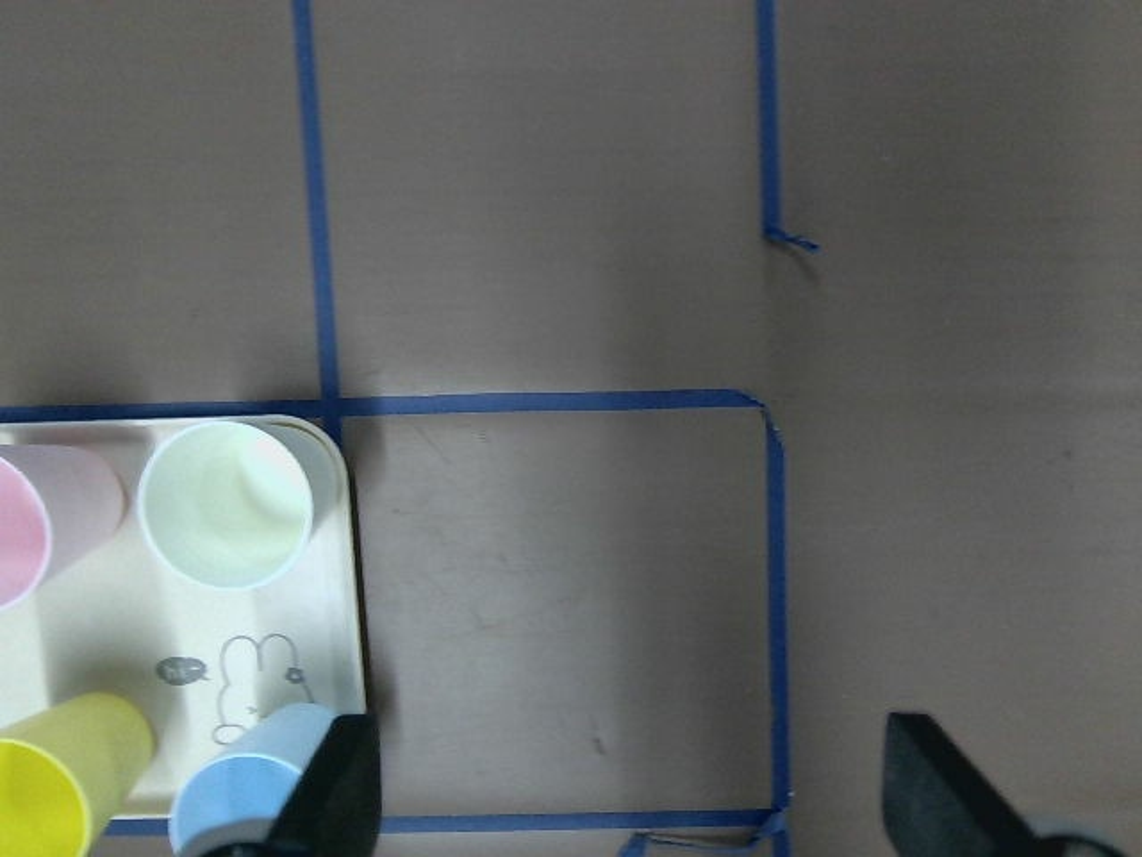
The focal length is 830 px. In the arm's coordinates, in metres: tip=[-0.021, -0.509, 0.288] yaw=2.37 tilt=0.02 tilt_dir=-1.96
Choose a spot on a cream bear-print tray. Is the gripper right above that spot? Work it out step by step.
Cream bear-print tray: at (207, 659)
Going straight down, the gripper lands at: (602, 488)
Gap right in the picture ≈ -0.221 m
Gap up in the picture ≈ -0.093 m
Picture right, in the arm's axes = (cos(yaw), sin(yaw)) = (cos(2.37), sin(2.37)) = (-0.717, 0.697)
Picture up, in the arm's axes = (-sin(yaw), cos(yaw)) = (-0.697, -0.717)
Move = gap right · picture right + gap up · picture up = -0.221 · (-0.717, 0.697) + (-0.093) · (-0.697, -0.717) = (0.223, -0.087) m
New position = tip + move = (-0.021, -0.509) + (0.223, -0.087) = (0.202, -0.596) m
Length of the move = √(0.223² + (-0.087)²) = 0.239 m
Lined up (within 0.02 m)? 0.239 ≥ 0.02, so no
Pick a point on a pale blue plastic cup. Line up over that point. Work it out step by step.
Pale blue plastic cup: at (236, 795)
Going straight down, the gripper lands at: (602, 488)
Gap right in the picture ≈ -0.185 m
Gap up in the picture ≈ -0.144 m
Picture right, in the arm's axes = (cos(yaw), sin(yaw)) = (cos(2.37), sin(2.37)) = (-0.717, 0.697)
Picture up, in the arm's axes = (-sin(yaw), cos(yaw)) = (-0.697, -0.717)
Move = gap right · picture right + gap up · picture up = -0.185 · (-0.717, 0.697) + (-0.144) · (-0.697, -0.717) = (0.233, -0.026) m
New position = tip + move = (-0.021, -0.509) + (0.233, -0.026) = (0.212, -0.535) m
Length of the move = √(0.233² + (-0.026)²) = 0.234 m
Lined up to begin with (within 0.02 m)? 0.234 ≥ 0.02, so no
